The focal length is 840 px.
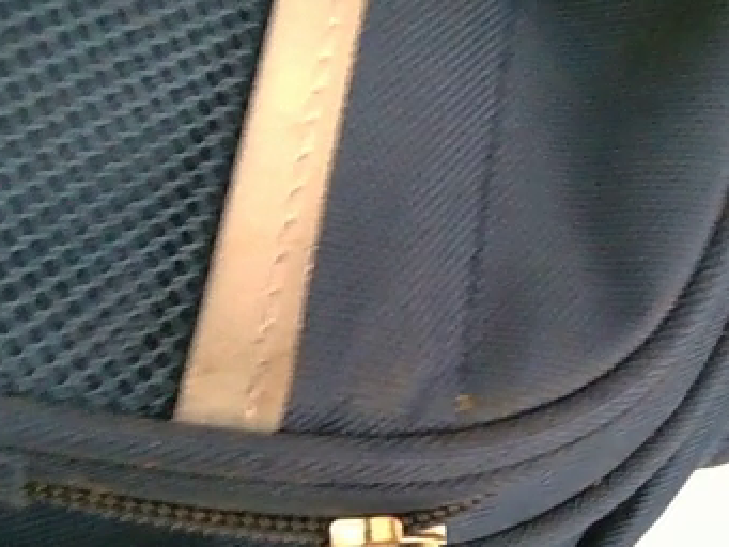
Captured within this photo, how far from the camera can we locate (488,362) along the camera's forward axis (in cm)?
10.2

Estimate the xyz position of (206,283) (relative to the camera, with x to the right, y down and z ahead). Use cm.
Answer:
(-1.6, 0.1, 8.7)

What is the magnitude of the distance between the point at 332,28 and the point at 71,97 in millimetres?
29

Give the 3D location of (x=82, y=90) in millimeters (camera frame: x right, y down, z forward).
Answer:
(-27, -18, 86)

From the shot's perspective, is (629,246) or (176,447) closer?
(176,447)

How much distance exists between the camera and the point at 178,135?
3.47 inches

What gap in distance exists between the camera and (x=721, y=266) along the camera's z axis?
0.12 metres

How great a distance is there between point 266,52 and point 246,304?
2.7 centimetres

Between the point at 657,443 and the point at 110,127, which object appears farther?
the point at 657,443

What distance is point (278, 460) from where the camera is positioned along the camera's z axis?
0.09 metres

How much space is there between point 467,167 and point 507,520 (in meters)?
0.05

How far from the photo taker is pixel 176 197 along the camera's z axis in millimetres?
88

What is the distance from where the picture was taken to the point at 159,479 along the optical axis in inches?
3.29

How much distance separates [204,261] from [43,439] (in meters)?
0.02

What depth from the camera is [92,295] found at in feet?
0.27

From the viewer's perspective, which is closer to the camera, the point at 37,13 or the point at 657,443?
the point at 37,13

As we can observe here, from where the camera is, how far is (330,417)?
0.09 metres

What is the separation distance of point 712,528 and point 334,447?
188 mm

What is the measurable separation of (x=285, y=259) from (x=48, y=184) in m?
0.02

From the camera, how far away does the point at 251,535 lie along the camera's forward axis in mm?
90

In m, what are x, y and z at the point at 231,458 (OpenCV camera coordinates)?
(-0.013, 0.019, 0.083)
